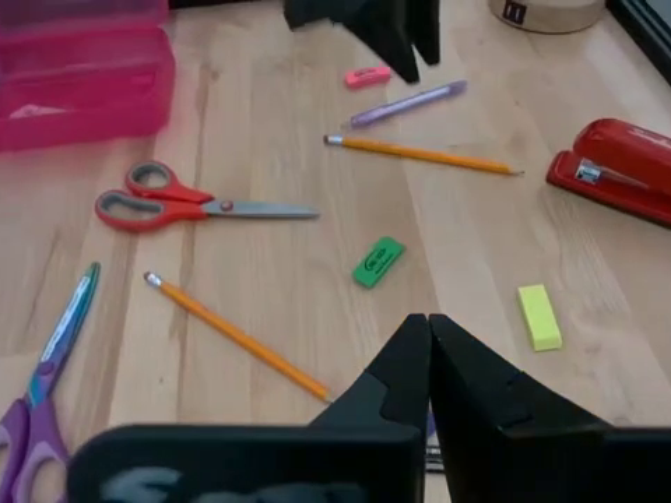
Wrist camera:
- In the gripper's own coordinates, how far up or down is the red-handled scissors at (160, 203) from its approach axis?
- 4 cm down.
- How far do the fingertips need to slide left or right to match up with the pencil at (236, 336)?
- 11 cm to the left.
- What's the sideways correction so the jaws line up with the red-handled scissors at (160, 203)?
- 20 cm to the left.
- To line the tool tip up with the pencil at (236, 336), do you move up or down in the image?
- Down.
